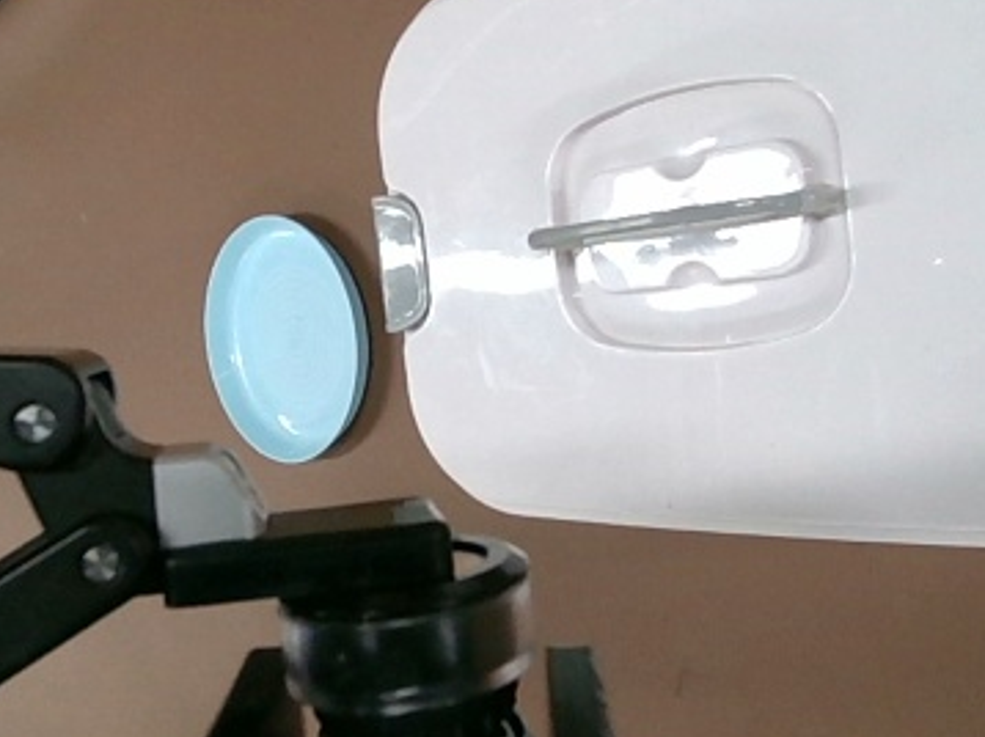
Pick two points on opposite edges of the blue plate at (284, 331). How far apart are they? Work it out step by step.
Actual span ≈ 18.2 cm
Edges: (286, 221), (286, 460)
Apparent span = 460 − 221 = 239 px
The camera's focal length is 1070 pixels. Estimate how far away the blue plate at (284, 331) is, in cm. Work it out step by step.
Depth = focal length × actual span ÷ apparent span = 1070 × 18.2 ÷ 239 = 81.5 cm
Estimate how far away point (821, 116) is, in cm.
36.8
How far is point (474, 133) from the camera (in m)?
0.47
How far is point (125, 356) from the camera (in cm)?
97.9
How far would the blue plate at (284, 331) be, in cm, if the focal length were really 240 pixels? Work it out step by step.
Depth = focal length × actual span ÷ apparent span = 240 × 18.2 ÷ 239 = 18.3 cm
